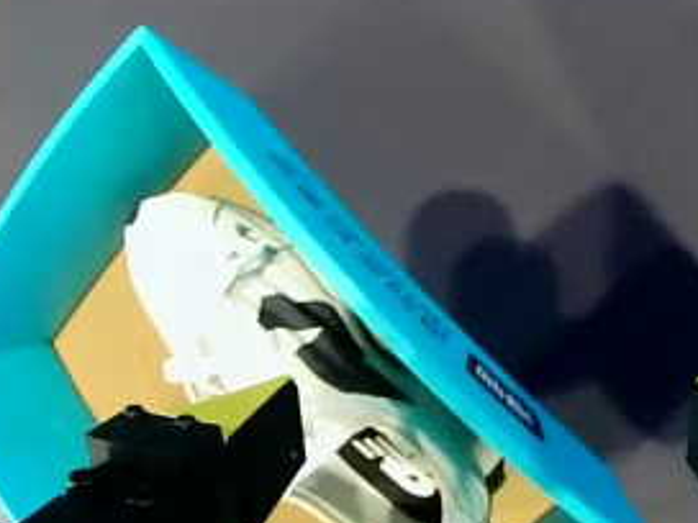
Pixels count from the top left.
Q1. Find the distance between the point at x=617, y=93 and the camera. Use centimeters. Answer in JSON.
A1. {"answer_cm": 32.1}

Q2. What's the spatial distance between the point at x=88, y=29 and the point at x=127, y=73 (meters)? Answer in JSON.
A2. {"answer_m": 0.237}

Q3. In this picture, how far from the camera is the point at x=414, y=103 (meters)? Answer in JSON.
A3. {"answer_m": 0.357}

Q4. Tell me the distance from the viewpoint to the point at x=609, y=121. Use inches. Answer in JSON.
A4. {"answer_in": 12.7}

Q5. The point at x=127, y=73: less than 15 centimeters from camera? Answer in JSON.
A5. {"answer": false}

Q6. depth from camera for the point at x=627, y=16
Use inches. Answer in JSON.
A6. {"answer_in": 12.5}

